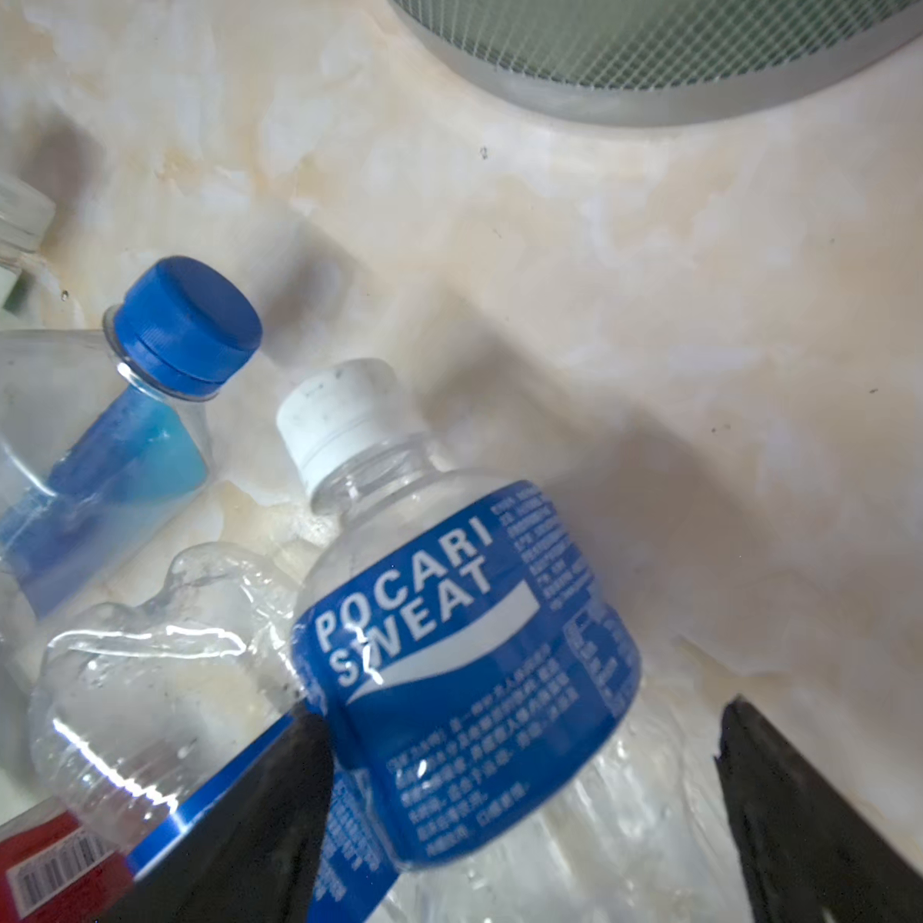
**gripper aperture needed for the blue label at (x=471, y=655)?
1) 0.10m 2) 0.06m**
2

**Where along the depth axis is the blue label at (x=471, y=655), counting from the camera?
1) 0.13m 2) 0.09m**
2

